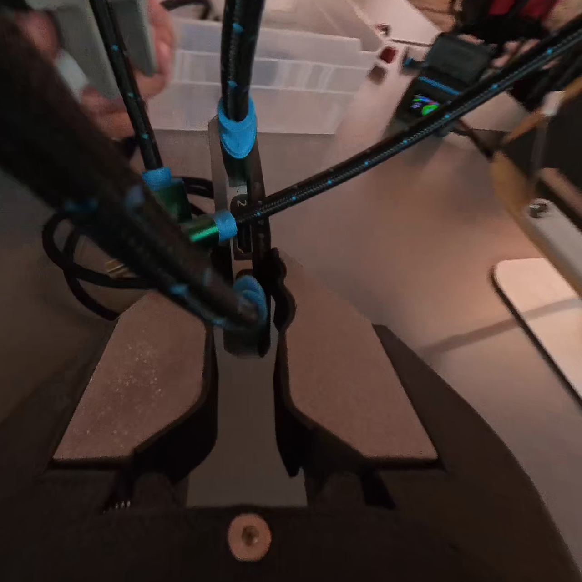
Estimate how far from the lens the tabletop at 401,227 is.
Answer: ~36.8 cm
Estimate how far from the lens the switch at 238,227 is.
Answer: ~12.5 cm
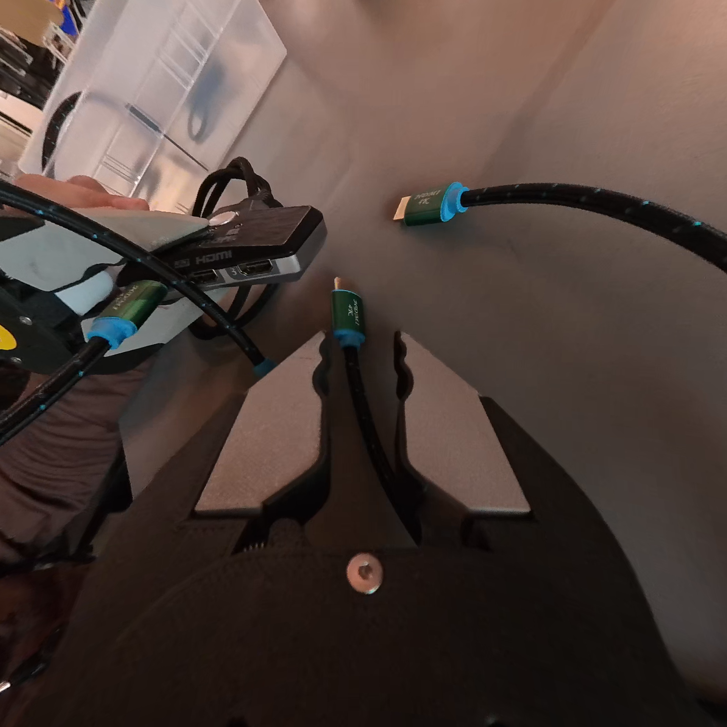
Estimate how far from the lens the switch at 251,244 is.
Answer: ~12.4 cm
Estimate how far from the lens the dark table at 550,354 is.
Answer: ~12.0 cm
